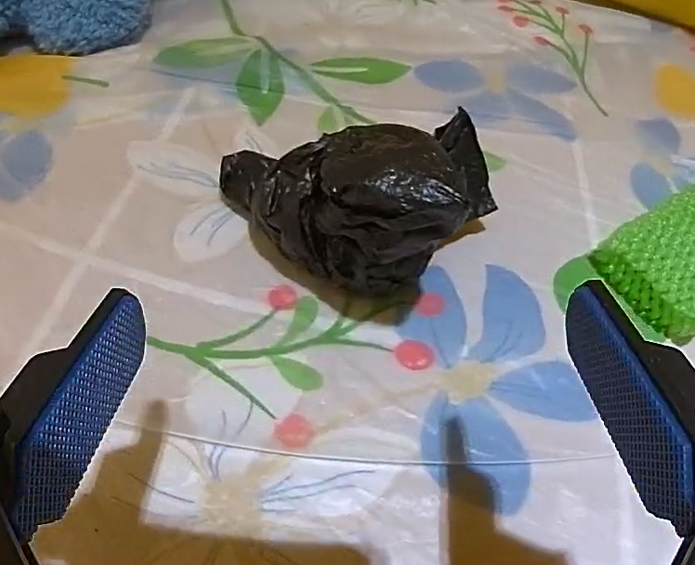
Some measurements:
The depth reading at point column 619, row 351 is 9.3 centimeters.
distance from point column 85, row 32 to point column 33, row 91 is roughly 4.6 centimeters
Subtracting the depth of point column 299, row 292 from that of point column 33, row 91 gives 3.9 centimeters.
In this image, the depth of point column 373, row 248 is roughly 17.7 centimeters.
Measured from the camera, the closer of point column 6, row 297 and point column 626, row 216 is point column 6, row 297.
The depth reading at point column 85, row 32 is 27.0 centimeters.
